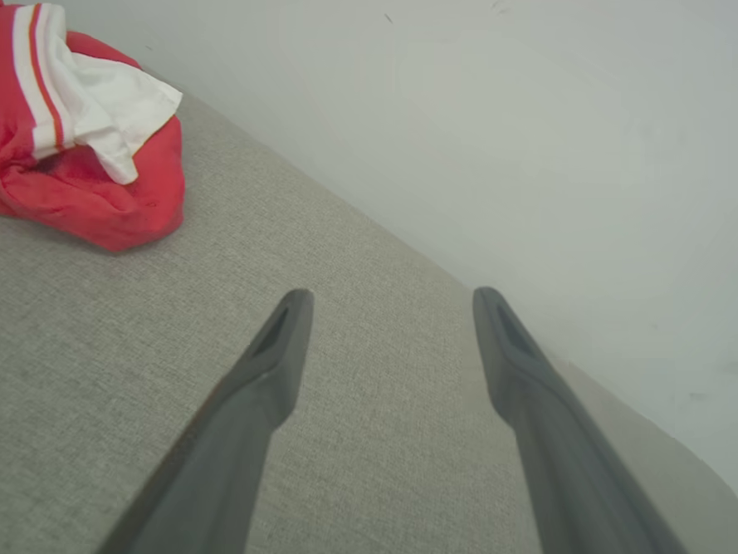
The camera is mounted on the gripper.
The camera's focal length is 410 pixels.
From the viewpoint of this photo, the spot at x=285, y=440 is 22cm away.
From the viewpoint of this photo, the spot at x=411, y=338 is 34cm away.
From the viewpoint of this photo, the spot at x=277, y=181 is 41cm away.
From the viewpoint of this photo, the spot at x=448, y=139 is 58cm away.
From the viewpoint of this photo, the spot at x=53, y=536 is 16cm away.
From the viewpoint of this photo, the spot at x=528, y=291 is 69cm away.
